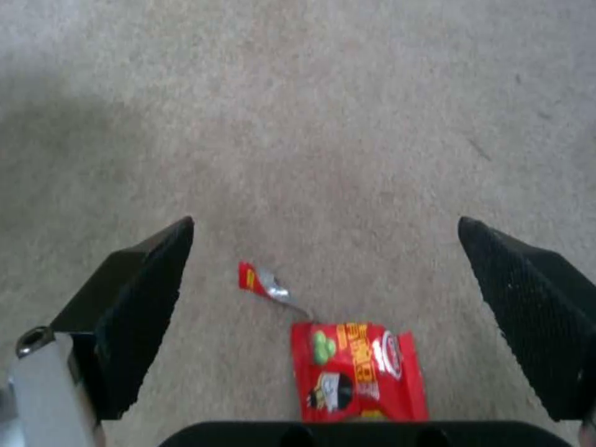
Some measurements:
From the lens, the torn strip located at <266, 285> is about 19.9 cm away.
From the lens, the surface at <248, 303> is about 19.6 cm away.
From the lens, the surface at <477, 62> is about 27.3 cm away.
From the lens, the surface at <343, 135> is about 24.7 cm away.
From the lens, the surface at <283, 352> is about 18.4 cm away.
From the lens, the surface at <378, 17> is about 30.8 cm away.
